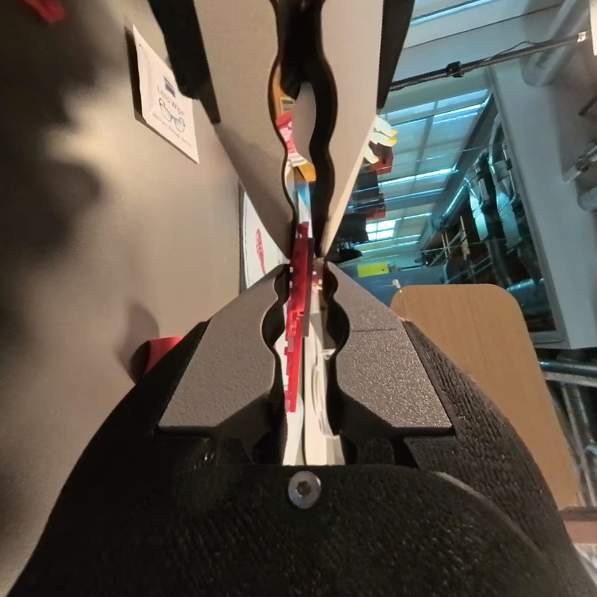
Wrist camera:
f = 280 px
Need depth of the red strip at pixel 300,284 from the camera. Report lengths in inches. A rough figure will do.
From the viewpoint of this photo, the red strip at pixel 300,284 is 5in away.

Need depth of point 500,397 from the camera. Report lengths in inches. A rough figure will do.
From the viewpoint of this photo, point 500,397 is 17in away.

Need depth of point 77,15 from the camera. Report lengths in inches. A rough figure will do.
From the viewpoint of this photo, point 77,15 is 5in away.

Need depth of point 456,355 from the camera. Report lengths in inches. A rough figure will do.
From the viewpoint of this photo, point 456,355 is 18in away.

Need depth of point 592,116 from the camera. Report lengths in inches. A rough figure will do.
From the viewpoint of this photo, point 592,116 is 99in away.

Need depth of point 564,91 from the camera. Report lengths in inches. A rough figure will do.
From the viewpoint of this photo, point 564,91 is 102in away.

